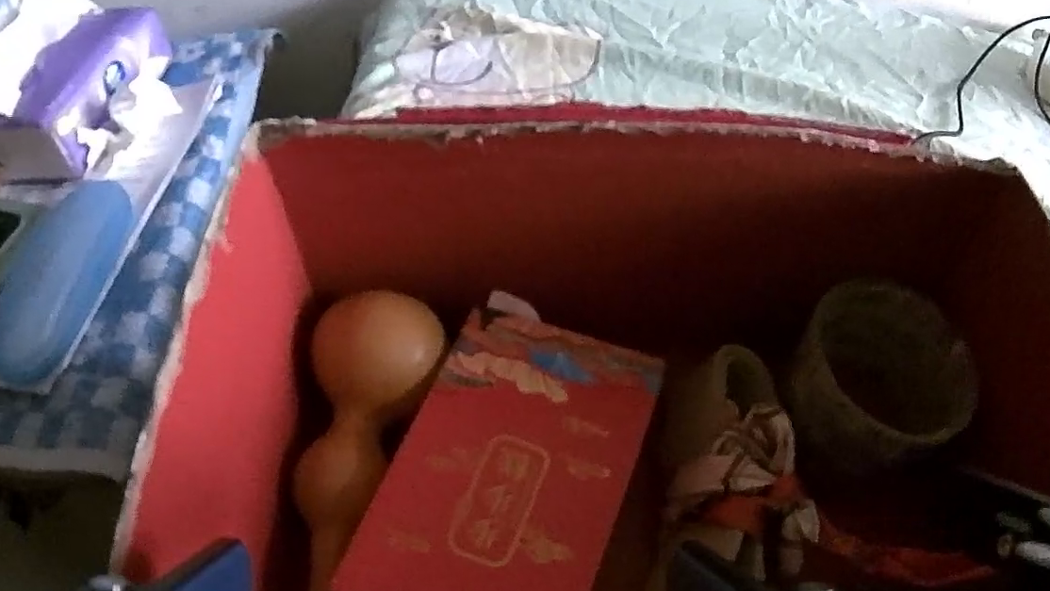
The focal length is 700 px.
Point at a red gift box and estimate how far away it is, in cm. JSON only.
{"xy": [501, 498], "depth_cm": 23.2}
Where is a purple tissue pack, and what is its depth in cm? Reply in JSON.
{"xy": [91, 69], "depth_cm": 41.5}
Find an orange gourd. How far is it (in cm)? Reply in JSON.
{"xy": [365, 403], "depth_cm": 26.2}
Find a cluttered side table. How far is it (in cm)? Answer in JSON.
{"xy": [134, 356], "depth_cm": 35.1}
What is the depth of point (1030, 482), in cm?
19.2
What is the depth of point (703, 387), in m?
0.259
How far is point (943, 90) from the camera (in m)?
0.434
